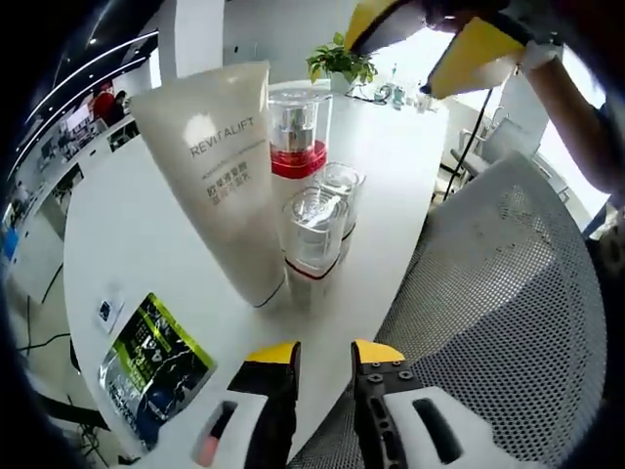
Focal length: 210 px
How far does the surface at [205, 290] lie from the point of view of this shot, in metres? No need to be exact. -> 0.19
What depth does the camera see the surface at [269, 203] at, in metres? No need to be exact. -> 0.10
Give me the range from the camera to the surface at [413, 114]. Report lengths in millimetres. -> 751
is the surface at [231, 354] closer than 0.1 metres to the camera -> no
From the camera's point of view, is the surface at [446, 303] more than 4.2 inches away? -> yes
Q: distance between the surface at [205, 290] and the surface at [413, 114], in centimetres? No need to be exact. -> 103
